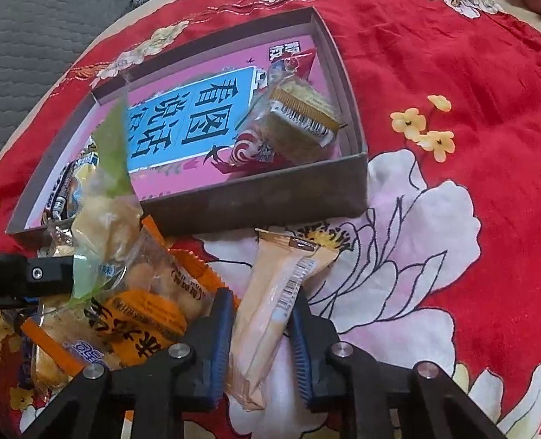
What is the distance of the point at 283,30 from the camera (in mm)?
248

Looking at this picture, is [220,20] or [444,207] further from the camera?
[220,20]

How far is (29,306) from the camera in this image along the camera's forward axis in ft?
0.326

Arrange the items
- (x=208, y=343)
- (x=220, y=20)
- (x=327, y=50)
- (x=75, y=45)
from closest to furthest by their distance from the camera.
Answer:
(x=208, y=343) → (x=327, y=50) → (x=220, y=20) → (x=75, y=45)

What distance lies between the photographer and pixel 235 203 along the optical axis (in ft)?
0.429

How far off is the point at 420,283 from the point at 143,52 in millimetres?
483

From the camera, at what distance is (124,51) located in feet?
1.396

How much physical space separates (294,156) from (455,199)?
0.078 m

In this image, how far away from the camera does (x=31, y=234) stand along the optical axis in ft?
0.562

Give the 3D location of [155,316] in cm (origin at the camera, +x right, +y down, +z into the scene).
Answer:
(-4.4, 3.8, 9.9)

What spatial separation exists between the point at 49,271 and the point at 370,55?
26.1 centimetres

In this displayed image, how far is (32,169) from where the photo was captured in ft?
0.896

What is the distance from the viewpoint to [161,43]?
367 millimetres

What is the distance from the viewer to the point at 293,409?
90 millimetres

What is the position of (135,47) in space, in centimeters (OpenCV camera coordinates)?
(-24.7, -32.0, 41.3)

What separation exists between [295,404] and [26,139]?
23.41 inches

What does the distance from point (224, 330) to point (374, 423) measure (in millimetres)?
58

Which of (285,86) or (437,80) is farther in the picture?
(437,80)

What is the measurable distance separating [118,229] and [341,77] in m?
0.144

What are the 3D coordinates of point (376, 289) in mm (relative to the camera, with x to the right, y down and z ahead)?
(43, 28, 107)

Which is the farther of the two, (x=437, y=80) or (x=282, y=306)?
(x=437, y=80)

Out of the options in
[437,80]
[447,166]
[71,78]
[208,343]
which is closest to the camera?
[208,343]

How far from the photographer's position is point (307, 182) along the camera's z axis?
118mm
